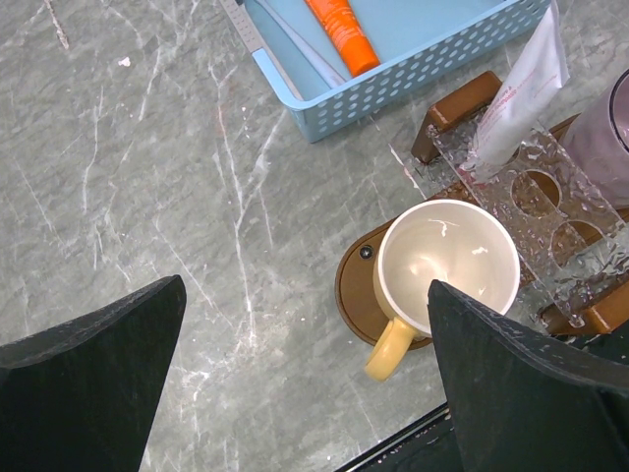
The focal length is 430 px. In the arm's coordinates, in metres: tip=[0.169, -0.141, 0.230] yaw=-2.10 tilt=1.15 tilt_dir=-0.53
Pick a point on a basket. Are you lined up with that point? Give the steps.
Basket: pixel (426, 46)
Spot straight below the gripper: (316, 326)
Error right in the picture ≈ 0.084 m
Error up in the picture ≈ 0.209 m
Picture right, in the arm's axes = (cos(yaw), sin(yaw)) = (cos(-2.10), sin(-2.10)) = (-0.505, -0.863)
Picture up, in the arm's axes = (-sin(yaw), cos(yaw)) = (0.863, -0.505)
Move = error right × picture right + error up × picture up = 0.084 × (-0.505, -0.863) + 0.209 × (0.863, -0.505) = (0.138, -0.178) m
Goal = tip + move = (0.169, -0.141) + (0.138, -0.178) = (0.307, -0.319) m
Distance to move = √(0.138² + (-0.178)²) = 0.225 m
Lined up (within 0.02 m)? 0.225 ≥ 0.02, so no
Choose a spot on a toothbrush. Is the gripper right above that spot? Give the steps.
Toothbrush: pixel (321, 68)
Spot straight below the gripper: (316, 326)
Error right in the picture ≈ 0.002 m
Error up in the picture ≈ 0.244 m
Picture right, in the arm's axes = (cos(yaw), sin(yaw)) = (cos(-2.10), sin(-2.10)) = (-0.505, -0.863)
Picture up, in the arm's axes = (-sin(yaw), cos(yaw)) = (0.863, -0.505)
Move = error right × picture right + error up × picture up = 0.002 × (-0.505, -0.863) + 0.244 × (0.863, -0.505) = (0.210, -0.125) m
Goal = tip + move = (0.169, -0.141) + (0.210, -0.125) = (0.379, -0.266) m
Distance to move = √(0.210² + (-0.125)²) = 0.244 m
Lined up (within 0.02 m)? 0.244 ≥ 0.02, so no
